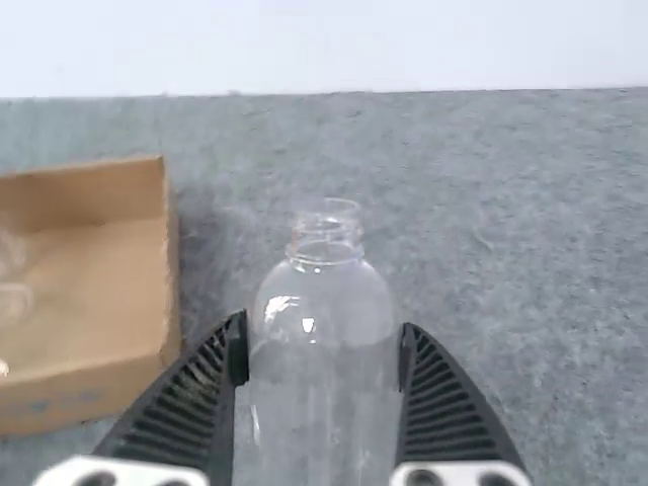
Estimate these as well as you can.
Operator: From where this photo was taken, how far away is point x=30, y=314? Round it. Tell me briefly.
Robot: Somewhere near 0.29m.
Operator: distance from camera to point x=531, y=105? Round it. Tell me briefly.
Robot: Roughly 0.49m from the viewpoint.
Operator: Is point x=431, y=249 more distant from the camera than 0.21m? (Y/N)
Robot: Y
